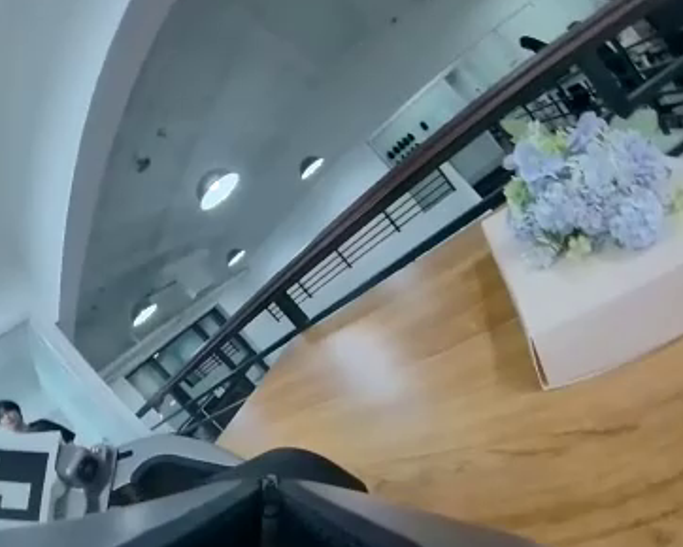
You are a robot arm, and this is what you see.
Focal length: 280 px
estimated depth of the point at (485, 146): 544 cm
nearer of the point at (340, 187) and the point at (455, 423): the point at (455, 423)
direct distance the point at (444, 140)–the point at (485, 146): 572 cm
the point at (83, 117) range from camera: 95 cm
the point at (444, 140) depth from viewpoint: 77 cm
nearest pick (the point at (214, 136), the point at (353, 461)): the point at (353, 461)
